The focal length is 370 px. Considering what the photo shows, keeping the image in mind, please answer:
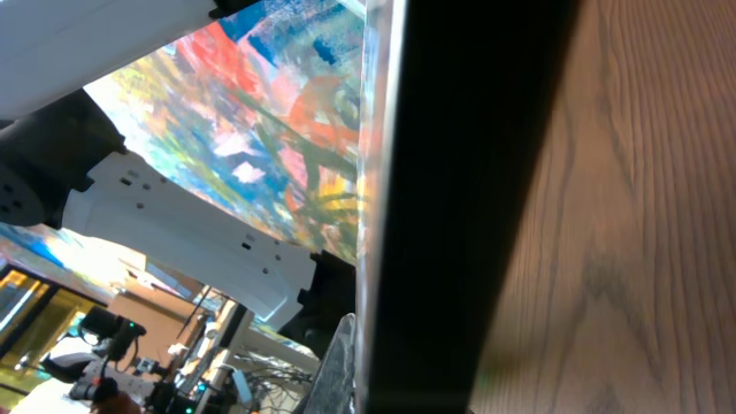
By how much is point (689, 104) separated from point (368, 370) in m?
0.368

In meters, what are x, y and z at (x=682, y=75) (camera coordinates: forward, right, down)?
(0.317, 0.273, -0.112)

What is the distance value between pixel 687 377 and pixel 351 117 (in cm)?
84.5

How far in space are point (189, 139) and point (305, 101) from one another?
0.515m

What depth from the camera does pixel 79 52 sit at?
0.198m

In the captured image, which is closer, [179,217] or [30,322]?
[179,217]

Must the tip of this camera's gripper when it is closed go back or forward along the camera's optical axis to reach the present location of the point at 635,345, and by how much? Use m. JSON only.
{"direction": "forward", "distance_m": 0.145}

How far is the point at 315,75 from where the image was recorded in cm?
88.5

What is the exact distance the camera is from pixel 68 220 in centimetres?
26.7

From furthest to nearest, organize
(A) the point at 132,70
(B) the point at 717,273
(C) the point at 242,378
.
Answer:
1. (C) the point at 242,378
2. (A) the point at 132,70
3. (B) the point at 717,273

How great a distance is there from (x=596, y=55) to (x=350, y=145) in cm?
68.5

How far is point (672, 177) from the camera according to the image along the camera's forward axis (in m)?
0.278

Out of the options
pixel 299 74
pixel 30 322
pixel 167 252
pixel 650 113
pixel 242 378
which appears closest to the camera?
pixel 167 252

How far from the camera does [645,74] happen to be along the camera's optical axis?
13.94 inches

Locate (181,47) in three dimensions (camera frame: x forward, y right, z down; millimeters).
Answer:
(934, -463, -398)

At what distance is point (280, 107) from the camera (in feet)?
3.295

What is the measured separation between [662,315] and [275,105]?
0.941 metres

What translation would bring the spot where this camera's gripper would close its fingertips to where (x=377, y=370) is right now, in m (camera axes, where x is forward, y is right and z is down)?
(-0.033, 0.002, -0.007)

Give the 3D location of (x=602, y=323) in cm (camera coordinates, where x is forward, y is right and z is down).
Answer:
(26.6, 17.1, 8.5)

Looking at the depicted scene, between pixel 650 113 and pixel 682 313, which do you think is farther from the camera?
pixel 650 113

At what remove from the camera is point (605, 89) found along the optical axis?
0.390 metres

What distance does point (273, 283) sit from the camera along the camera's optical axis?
31.7 cm

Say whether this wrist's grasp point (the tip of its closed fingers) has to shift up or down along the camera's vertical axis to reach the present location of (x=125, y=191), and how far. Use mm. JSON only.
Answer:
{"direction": "up", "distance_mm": 46}

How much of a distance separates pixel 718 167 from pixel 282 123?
951 mm

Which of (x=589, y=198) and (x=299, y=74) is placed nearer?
(x=589, y=198)

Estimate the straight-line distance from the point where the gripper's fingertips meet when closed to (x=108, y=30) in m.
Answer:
0.202

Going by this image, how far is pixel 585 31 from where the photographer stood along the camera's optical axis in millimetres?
479
